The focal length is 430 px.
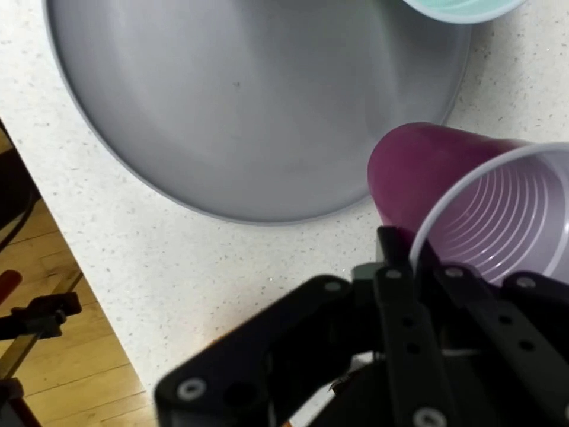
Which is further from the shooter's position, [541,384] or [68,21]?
[68,21]

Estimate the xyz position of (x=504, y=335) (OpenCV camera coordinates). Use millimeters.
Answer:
(46, 26, 88)

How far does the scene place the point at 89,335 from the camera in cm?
135.0

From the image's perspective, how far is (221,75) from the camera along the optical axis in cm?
28.9

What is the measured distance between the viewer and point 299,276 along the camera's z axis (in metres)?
0.354

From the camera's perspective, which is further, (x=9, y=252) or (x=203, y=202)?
(x=9, y=252)

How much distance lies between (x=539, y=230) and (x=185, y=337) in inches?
11.01

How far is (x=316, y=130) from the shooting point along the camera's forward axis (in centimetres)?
30.9

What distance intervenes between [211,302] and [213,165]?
11.4cm

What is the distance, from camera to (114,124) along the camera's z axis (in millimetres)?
290

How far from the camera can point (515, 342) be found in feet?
0.279

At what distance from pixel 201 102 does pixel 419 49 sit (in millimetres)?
155

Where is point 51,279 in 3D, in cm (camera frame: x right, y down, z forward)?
(-64.6, 18.4, 126.9)

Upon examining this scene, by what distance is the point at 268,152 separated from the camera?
1.021 ft

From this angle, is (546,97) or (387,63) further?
(546,97)

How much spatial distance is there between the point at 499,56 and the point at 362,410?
1.014 ft

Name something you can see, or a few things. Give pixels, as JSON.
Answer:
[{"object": "cup", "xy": [412, 171]}]

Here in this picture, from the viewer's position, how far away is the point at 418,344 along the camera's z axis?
86 millimetres
